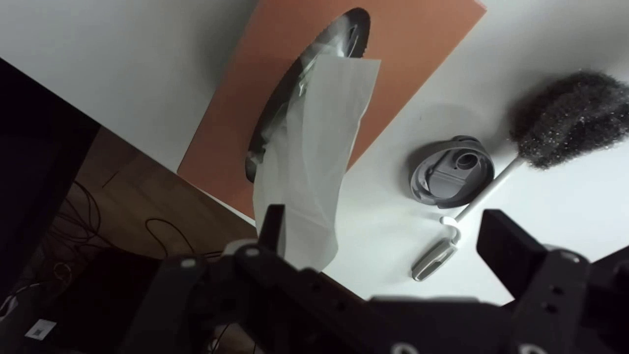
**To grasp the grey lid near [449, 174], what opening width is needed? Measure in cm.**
I'd say 9.2 centimeters.

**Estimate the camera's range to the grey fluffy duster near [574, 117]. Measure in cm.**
Maybe 29.5 centimeters.

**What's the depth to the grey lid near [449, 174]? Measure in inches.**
Roughly 15.1 inches from the viewpoint.

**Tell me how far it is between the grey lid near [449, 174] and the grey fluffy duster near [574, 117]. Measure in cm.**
My estimate is 12.1 centimeters.

